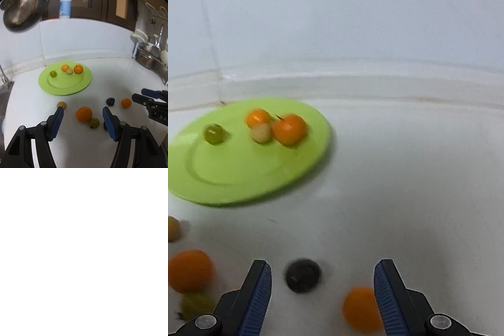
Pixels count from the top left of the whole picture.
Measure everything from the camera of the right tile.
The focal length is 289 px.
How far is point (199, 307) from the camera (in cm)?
18.6
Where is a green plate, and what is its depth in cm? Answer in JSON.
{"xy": [224, 186], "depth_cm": 30.1}
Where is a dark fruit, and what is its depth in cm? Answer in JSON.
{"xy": [302, 275], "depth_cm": 20.4}
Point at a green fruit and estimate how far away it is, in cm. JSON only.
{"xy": [196, 303], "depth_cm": 18.8}
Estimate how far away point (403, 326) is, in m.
0.077
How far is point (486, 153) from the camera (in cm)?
33.1
